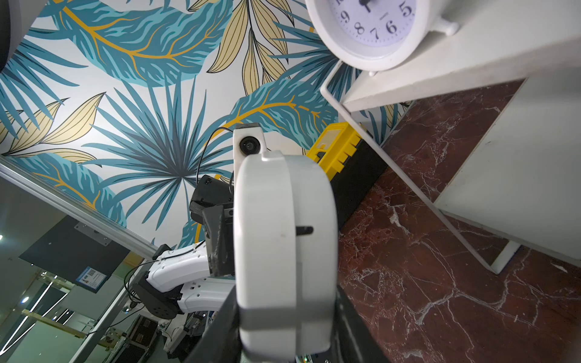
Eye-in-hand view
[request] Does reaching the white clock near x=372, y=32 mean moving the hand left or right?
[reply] right
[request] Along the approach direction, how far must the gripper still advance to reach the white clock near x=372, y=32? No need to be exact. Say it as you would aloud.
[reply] eleven centimetres
